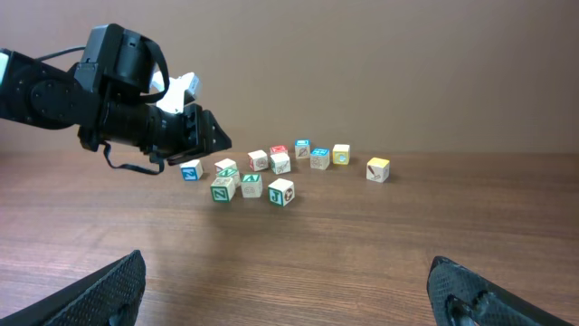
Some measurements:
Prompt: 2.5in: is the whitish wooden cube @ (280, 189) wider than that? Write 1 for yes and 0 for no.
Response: 0

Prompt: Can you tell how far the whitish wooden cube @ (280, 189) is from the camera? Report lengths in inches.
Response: 18

